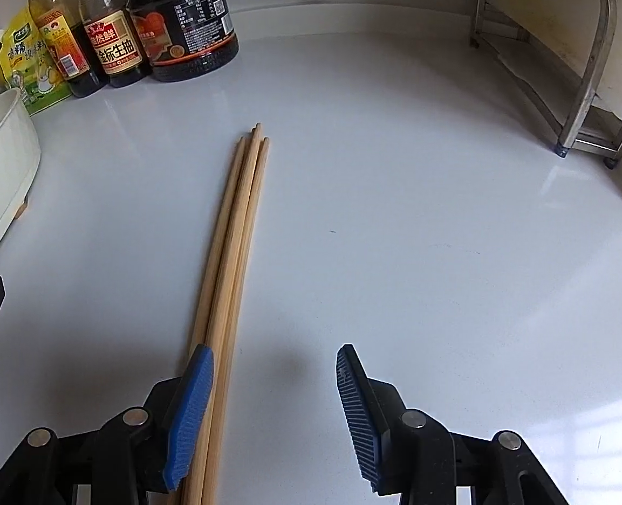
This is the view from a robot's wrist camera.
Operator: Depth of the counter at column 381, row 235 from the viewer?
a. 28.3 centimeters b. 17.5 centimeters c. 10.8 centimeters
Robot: b. 17.5 centimeters
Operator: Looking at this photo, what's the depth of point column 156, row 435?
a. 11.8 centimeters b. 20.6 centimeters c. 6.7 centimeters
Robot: c. 6.7 centimeters
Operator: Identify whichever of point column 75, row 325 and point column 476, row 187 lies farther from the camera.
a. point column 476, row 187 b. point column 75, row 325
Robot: a. point column 476, row 187
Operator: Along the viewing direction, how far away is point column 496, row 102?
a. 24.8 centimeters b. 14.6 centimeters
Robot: a. 24.8 centimeters
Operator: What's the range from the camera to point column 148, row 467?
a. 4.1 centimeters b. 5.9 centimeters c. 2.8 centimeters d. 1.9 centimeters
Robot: b. 5.9 centimeters
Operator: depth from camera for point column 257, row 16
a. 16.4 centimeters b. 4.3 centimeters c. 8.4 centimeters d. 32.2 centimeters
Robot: d. 32.2 centimeters
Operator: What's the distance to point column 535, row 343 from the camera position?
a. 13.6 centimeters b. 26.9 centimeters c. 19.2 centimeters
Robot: a. 13.6 centimeters
